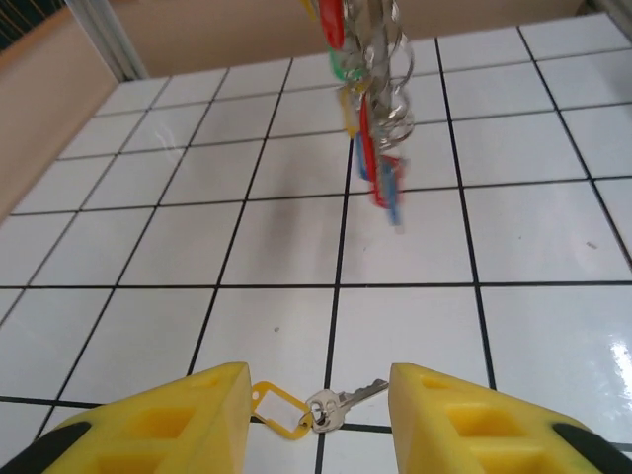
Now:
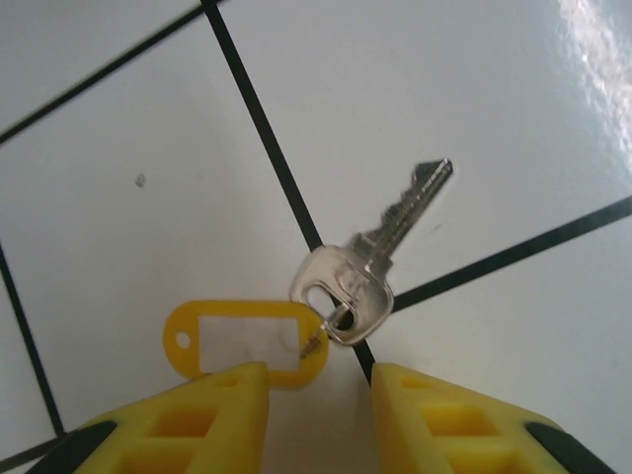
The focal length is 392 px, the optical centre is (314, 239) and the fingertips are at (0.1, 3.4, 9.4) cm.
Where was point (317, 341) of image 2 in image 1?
[306, 424]
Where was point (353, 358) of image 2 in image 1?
[316, 440]
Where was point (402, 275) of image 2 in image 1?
[351, 416]
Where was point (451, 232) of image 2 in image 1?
[377, 409]
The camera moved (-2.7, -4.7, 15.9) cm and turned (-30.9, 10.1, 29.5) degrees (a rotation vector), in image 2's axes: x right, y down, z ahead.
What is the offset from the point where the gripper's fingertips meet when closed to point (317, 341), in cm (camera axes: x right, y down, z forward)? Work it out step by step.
Same point in image 1: (306, 424)
Lens distortion: small
Corrected for the turn = (306, 424) rotated by (30.9, -10.1, -29.5) degrees = (274, 208)
Disparity in y = 208 − 341 = -133 px
Pixels from centre = 208 − 239 = -31 px
Depth = (focal length × move down − pixels from centre × move ahead) / disparity = (392 × (-4.7) − (-31) × 15.9) / (-133) = (-1842.4 − (-492.9)) / (-133) = -1349.5 / (-133) = 10.1 cm
Right of the camera = (x − centre x) × depth / focal length = (317 − 314) × 10.1 / 392 = 0.1 cm
Down from the camera = (y − centre y) × depth / focal length = (341 − 239) × 10.1 / 392 = 2.6 cm
From the fingertips = (right, down, depth) − fingertips = (0.1, 2.6, 10.1) − (0.1, 3.4, 9.4) = (0.0, -0.8, 0.7) cm
Would the fingertips close on that exact spot? maybe
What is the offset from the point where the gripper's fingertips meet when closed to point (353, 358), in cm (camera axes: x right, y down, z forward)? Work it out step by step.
Same point in image 1: (316, 440)
Lens distortion: small
Corrected for the turn = (316, 440) rotated by (30.9, -10.1, -29.5) degrees = (289, 214)
Disparity in y = 214 − 358 = -144 px
Pixels from centre = 214 − 239 = -25 px
Depth = (focal length × move down − pixels from centre × move ahead) / disparity = (392 × (-4.7) − (-25) × 15.9) / (-144) = (-1842.4 − (-397.5)) / (-144) = -1444.9 / (-144) = 10.0 cm
Right of the camera = (x − centre x) × depth / focal length = (353 − 314) × 10.0 / 392 = 1.0 cm
Down from the camera = (y − centre y) × depth / focal length = (358 − 239) × 10.0 / 392 = 3.0 cm
From the fingertips = (right, down, depth) − fingertips = (1.0, 3.0, 10.0) − (0.1, 3.4, 9.4) = (0.9, -0.4, 0.6) cm
Would the fingertips close on that exact spot? maybe
